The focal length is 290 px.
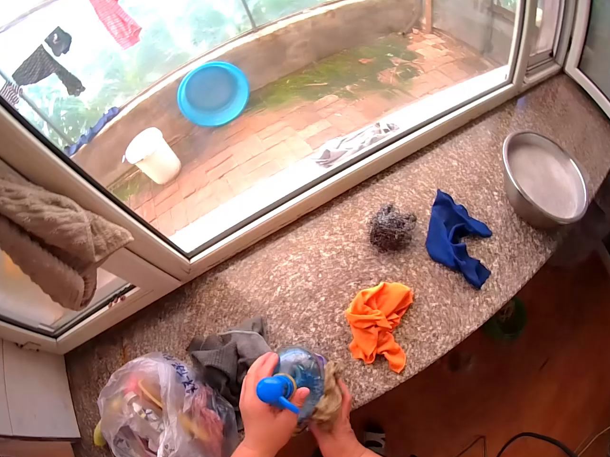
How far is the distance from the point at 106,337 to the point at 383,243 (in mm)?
762

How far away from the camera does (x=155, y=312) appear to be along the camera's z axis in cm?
64.4

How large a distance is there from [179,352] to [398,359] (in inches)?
18.86

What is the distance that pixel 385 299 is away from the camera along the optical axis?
0.54 meters

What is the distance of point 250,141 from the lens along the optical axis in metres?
1.99

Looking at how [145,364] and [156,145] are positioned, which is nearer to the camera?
[145,364]

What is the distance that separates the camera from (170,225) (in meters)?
1.76

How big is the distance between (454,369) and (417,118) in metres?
0.92

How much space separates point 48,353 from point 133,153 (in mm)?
1483

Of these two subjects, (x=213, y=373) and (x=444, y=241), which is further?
(x=444, y=241)

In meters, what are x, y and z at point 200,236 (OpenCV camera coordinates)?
(-0.249, 0.018, 0.668)

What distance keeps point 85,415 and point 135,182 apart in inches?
78.51

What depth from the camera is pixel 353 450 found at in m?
0.33

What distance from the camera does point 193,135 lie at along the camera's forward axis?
2107mm

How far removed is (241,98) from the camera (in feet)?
6.73

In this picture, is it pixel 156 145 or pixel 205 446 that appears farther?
pixel 156 145

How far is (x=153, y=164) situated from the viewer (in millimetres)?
1789

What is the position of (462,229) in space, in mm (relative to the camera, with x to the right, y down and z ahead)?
(354, -1, 584)

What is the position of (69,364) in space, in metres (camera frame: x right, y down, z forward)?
(-0.702, 0.413, 0.593)

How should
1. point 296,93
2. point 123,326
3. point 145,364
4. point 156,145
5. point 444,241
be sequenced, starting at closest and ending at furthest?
1. point 145,364
2. point 444,241
3. point 123,326
4. point 156,145
5. point 296,93

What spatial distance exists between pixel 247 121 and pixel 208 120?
30.5 centimetres

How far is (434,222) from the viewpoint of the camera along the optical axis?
0.60 meters

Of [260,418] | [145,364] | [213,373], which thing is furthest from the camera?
[213,373]
